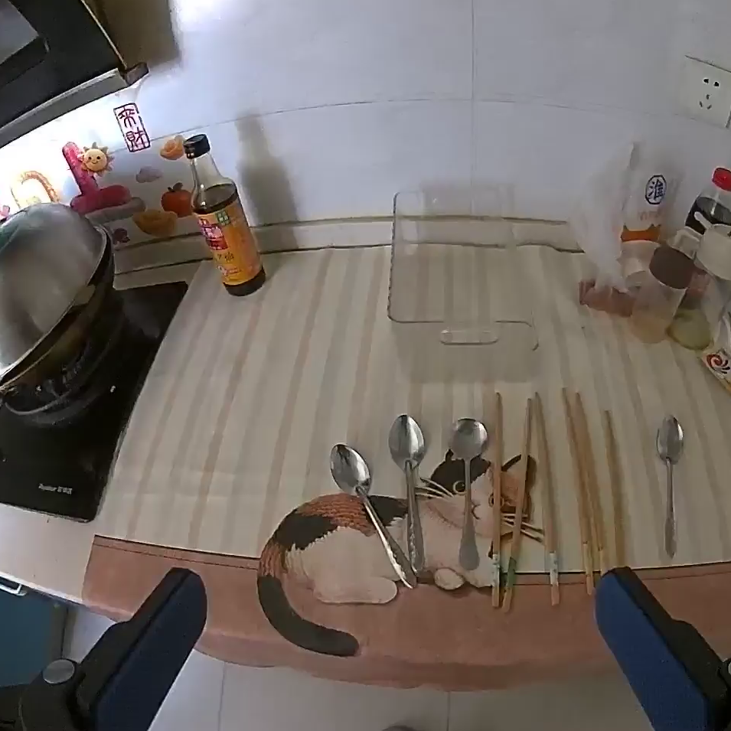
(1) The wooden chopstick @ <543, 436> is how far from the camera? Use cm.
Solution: Roughly 46.8 cm
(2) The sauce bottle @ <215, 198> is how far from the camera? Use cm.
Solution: Roughly 46.3 cm
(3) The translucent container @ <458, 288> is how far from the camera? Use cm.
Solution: Roughly 56.9 cm
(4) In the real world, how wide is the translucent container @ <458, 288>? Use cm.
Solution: Roughly 17.5 cm
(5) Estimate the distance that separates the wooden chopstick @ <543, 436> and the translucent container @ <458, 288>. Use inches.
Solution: Roughly 8.8 in
